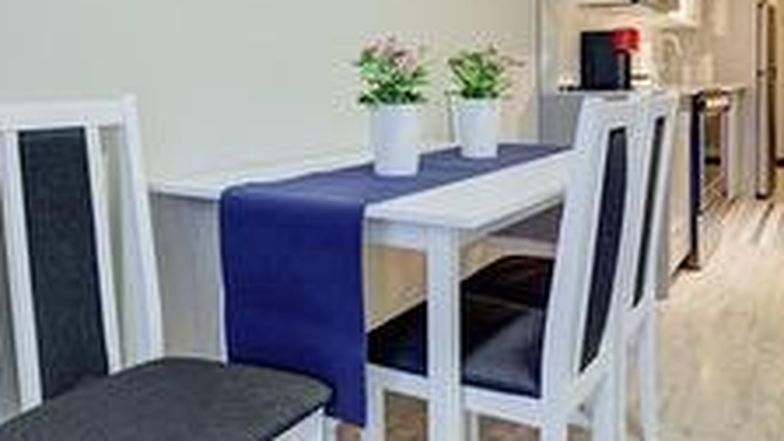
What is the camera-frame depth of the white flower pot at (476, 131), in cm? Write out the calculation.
Edge pixels: (476, 98), (476, 160)
True size across the line of sight ≈ 18.1 cm
Apparent size = 160 - 98 = 62 px
Focal length ≈ 770 px
Distance from the camera = focal length × true size / apparent size = 770 × 18.1 / 62 = 224.8 cm
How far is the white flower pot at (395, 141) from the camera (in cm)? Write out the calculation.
Edge pixels: (395, 103), (395, 178)
True size across the line of sight ≈ 18.2 cm
Apparent size = 178 - 103 = 75 px
Distance from the camera = focal length × true size / apparent size = 770 × 18.2 / 75 = 186.9 cm
